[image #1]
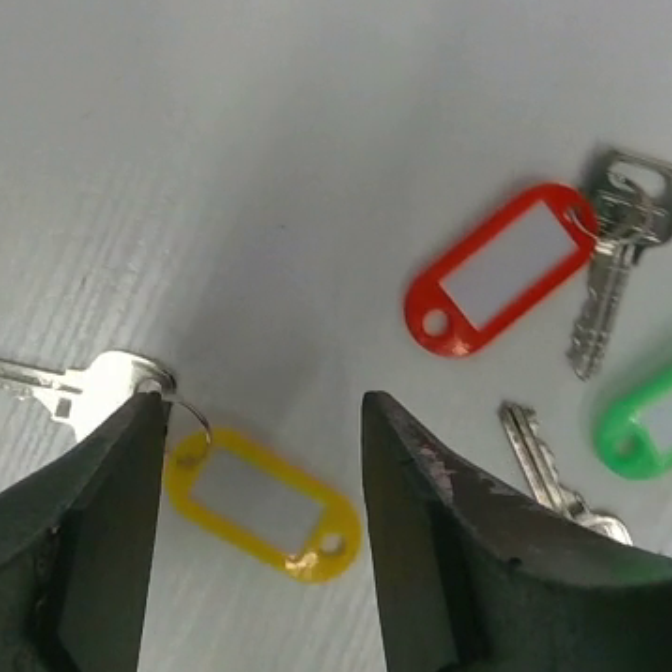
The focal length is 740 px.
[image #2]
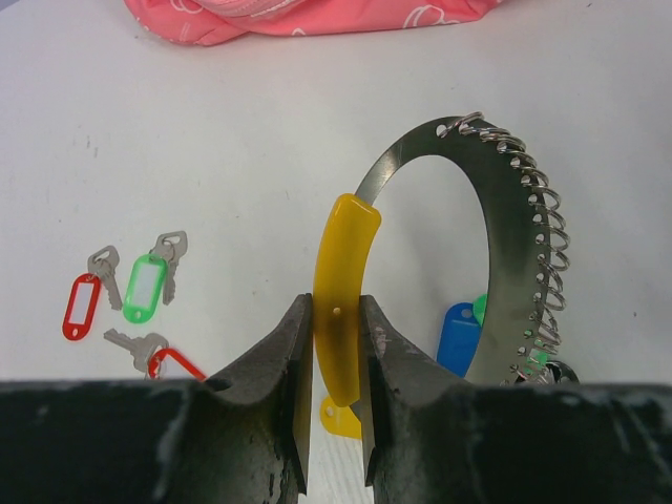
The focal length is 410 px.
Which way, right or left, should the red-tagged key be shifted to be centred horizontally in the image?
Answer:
right
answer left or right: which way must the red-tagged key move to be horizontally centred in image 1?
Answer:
left
